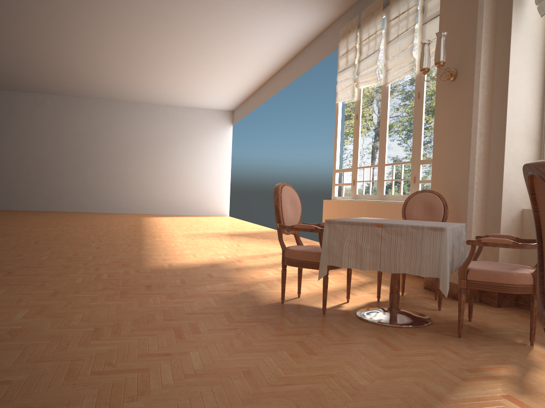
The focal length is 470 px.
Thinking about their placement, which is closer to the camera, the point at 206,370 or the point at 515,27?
the point at 206,370

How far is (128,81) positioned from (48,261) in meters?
9.68

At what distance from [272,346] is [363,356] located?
0.49 m

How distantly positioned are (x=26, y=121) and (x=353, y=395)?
55.5 feet

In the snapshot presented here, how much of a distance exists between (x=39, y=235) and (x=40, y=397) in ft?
22.7

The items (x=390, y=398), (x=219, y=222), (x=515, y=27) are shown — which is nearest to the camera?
(x=390, y=398)

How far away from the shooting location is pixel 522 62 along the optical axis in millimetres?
3756

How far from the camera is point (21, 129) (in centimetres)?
1596

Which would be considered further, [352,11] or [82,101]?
[82,101]

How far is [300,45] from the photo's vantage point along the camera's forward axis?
988cm

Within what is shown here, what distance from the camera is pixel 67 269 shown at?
15.6ft

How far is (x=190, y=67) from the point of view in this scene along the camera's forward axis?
11952mm

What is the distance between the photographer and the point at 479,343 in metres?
2.78

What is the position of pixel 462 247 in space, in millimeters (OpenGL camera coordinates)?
(1339, -269, -3331)

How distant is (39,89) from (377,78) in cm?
1288

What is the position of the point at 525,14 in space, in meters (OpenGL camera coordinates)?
(2.01, 1.55, -3.74)

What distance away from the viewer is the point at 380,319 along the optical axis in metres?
3.16

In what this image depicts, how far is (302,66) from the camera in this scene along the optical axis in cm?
1012

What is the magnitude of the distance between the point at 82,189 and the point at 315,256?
14.9 m

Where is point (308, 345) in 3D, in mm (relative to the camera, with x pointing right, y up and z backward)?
(199, -751, -2614)

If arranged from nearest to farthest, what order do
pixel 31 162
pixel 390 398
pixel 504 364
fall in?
pixel 390 398
pixel 504 364
pixel 31 162

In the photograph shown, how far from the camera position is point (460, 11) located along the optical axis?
410cm
